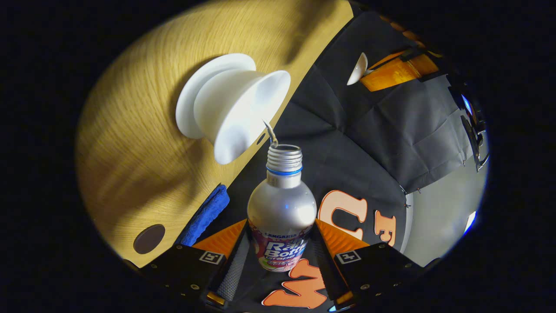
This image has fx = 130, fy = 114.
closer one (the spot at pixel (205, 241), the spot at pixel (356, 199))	The spot at pixel (205, 241).
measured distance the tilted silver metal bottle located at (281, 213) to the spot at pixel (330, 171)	0.56 meters.
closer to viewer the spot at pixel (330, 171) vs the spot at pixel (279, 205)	The spot at pixel (279, 205).
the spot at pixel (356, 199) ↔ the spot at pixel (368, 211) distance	0.12 meters.
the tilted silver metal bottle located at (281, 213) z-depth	0.09 meters.
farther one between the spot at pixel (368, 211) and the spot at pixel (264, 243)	The spot at pixel (368, 211).
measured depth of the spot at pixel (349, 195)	0.55 meters.
